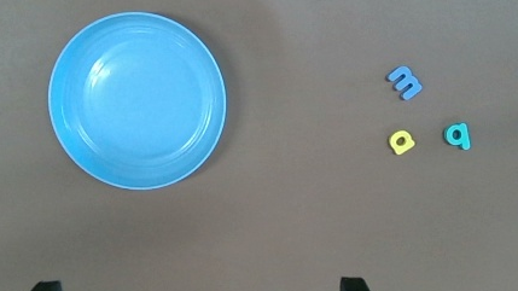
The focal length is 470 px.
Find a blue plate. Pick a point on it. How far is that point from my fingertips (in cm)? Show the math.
Where the fingertips would meet: at (203, 288), depth ≈ 16.4 cm
Blue plate: at (137, 99), depth ≈ 53.6 cm
Forward = object depth - fingertip depth = 53.6 - 16.4 = 37.2 cm
Right of the fingertips ≈ -10.0 cm
Down from the fingertips ≈ -7.6 cm
Total distance = √(forward² + right² + down²) = √(37.2² + (-10.0)² + (-7.6)²) = 39.3 cm
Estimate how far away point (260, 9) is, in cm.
52.3
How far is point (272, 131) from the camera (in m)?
0.543
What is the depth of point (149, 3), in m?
0.525
